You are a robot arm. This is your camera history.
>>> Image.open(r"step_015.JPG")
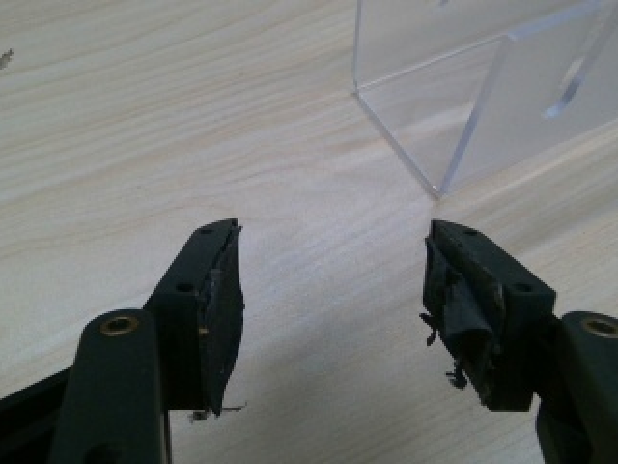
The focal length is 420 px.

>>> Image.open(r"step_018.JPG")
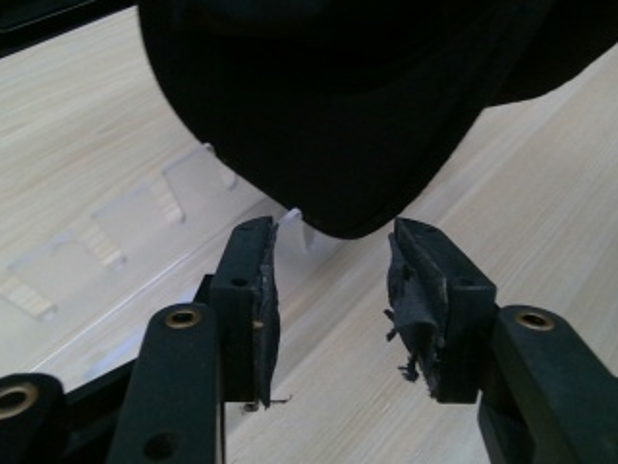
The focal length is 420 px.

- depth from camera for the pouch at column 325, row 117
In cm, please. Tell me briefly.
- Estimated at 16.2 centimeters.
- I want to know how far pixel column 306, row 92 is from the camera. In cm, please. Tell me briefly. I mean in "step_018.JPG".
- The depth is 16.4 centimeters.
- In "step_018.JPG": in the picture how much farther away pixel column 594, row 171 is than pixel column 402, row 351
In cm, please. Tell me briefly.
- Pixel column 594, row 171 is 8.6 centimeters farther back.
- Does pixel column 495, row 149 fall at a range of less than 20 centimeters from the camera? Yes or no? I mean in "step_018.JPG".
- no
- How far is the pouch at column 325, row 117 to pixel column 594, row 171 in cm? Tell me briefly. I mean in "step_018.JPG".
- ~24.4 centimeters
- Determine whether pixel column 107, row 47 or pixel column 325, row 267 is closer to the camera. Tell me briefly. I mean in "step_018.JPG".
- The closer one is pixel column 325, row 267.
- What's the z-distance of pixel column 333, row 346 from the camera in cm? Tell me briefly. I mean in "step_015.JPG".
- 13.9 centimeters, roughly.
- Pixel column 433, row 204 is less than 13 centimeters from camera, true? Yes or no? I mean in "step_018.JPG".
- no
